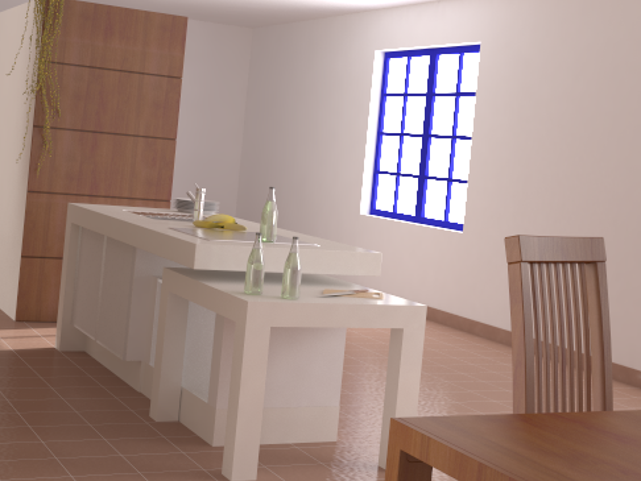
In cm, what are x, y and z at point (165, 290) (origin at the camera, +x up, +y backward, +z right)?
(-21, -507, -65)

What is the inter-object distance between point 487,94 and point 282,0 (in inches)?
99.2

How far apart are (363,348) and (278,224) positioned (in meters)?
4.54

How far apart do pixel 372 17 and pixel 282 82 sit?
1.97m

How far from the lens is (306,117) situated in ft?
37.3

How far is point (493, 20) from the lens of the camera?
331 inches

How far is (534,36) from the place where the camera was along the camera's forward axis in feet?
26.0

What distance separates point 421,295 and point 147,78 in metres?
2.90

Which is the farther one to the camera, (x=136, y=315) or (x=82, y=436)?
(x=136, y=315)

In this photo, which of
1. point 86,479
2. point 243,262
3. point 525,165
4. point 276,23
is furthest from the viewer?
point 276,23

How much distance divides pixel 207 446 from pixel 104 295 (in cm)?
146

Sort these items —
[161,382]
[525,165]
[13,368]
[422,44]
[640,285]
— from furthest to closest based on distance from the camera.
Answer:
[422,44] > [525,165] > [640,285] > [13,368] > [161,382]

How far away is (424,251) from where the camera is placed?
361 inches

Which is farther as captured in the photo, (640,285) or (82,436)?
(640,285)

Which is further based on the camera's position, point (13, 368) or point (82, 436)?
point (13, 368)

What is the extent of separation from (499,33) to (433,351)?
242 centimetres

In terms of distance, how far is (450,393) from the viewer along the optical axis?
6.18 metres

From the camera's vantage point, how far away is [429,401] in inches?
234

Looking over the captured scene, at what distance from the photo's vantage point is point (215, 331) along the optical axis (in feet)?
15.7

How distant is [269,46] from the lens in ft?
40.4

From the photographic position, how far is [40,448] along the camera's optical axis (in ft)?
14.8

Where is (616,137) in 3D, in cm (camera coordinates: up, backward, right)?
(63, -708, 183)

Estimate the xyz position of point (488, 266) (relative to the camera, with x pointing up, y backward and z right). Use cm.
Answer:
(-19, -833, 120)
